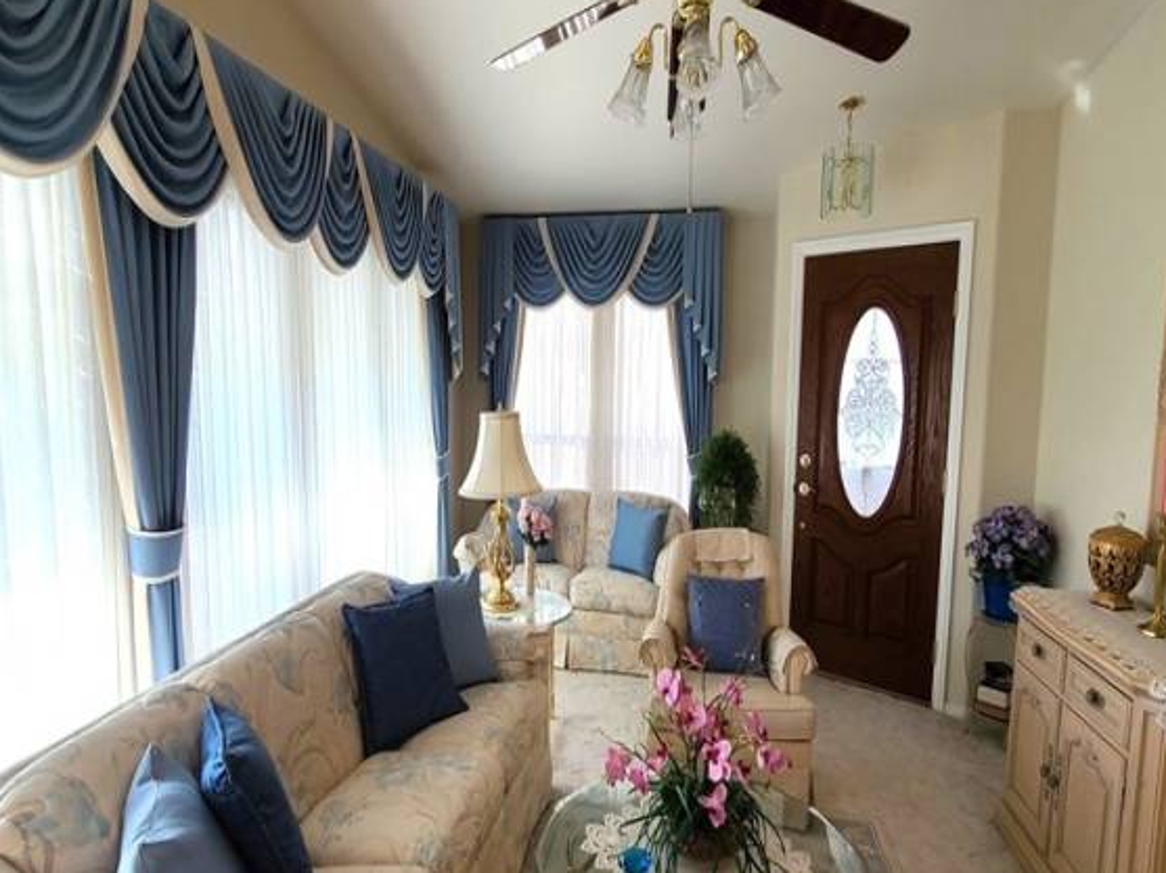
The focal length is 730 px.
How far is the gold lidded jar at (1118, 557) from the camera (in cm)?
235.4
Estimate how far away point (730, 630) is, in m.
2.893
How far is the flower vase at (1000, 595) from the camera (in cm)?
327.7
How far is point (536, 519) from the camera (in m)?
3.942
